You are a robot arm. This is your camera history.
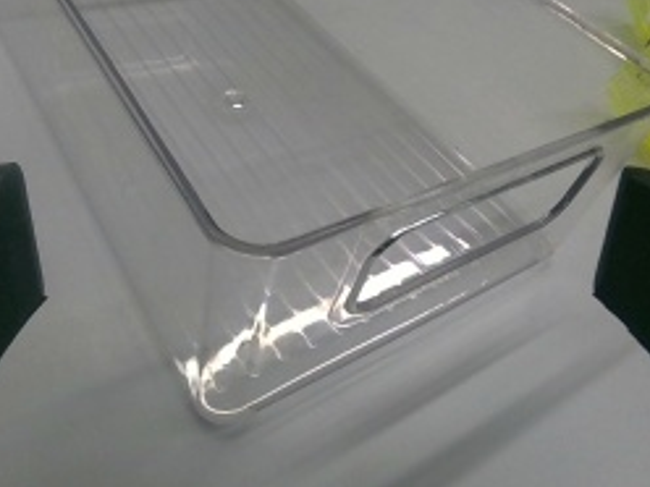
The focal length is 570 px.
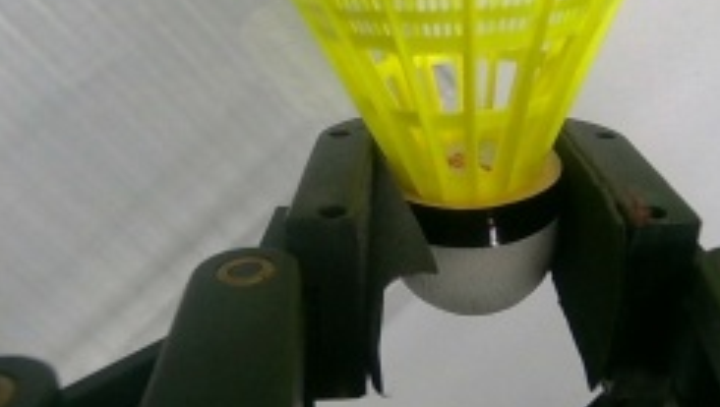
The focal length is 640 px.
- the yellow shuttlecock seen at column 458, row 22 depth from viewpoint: 7.6 cm
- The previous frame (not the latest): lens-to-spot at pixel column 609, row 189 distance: 26.4 cm
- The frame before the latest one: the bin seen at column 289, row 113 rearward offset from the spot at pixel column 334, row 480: 10.0 cm
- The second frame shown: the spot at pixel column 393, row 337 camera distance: 22.7 cm
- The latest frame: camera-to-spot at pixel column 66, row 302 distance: 21.0 cm
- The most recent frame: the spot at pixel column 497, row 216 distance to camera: 9.3 cm
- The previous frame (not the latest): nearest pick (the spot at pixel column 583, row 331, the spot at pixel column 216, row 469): The spot at pixel column 216, row 469
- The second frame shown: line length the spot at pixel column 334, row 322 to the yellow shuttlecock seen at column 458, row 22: 4.0 cm
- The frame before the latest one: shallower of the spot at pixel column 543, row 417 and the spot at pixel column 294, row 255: The spot at pixel column 294, row 255
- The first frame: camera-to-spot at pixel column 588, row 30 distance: 18.9 cm
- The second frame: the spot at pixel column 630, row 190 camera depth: 8.5 cm
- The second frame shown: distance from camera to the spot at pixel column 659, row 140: 23.0 cm
